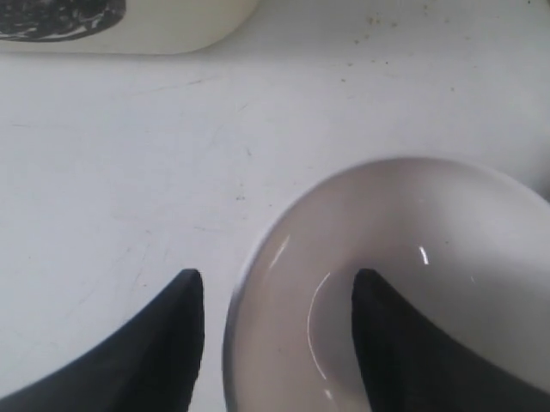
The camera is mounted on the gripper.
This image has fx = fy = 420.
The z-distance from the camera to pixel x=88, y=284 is 15.4cm.
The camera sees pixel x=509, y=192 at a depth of 12.8cm.
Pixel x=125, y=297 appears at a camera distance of 15.5cm.
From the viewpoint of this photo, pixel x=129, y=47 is 16.2cm away.
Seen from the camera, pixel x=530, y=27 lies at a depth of 20.3cm.
